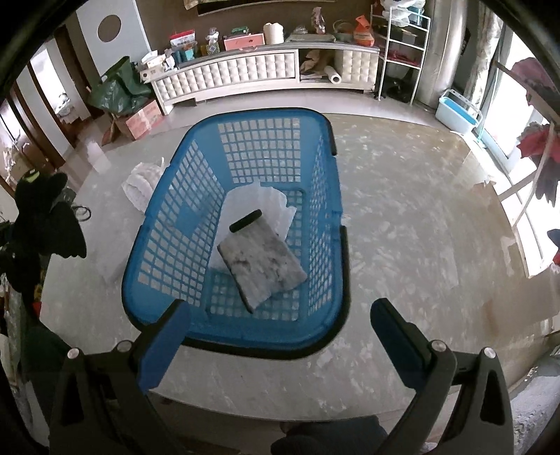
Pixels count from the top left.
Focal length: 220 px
distance from camera to the spot at pixel x=152, y=272? No need to be exact. The depth is 0.18 meters.
So how far away from us is the spot at pixel x=265, y=271 in this picture? No need to be exact. Looks like 0.23 meters.
Please determine whether the spot at pixel x=119, y=311 is closer to the camera than the spot at pixel x=219, y=401. Yes or no? no
Give me the depth of the spot at pixel x=173, y=69. No need to be exact. Roughly 1.06 meters from the viewpoint.
Measure the spot at pixel x=265, y=271 to the spot at pixel x=152, y=272, straight line. No need to be exact. roughly 0.12 meters
The spot at pixel x=219, y=401 from the spot at pixel x=119, y=311, distance? No need to be exact. ~0.22 meters
